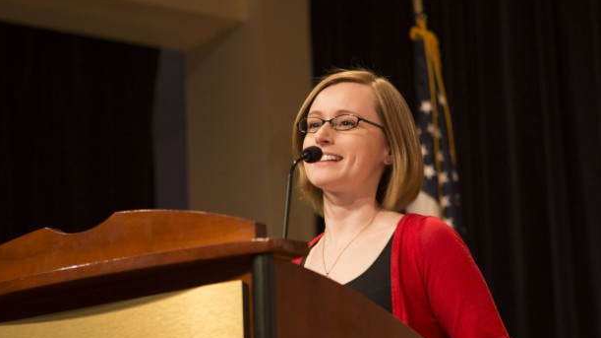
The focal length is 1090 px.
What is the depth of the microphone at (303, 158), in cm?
196.3
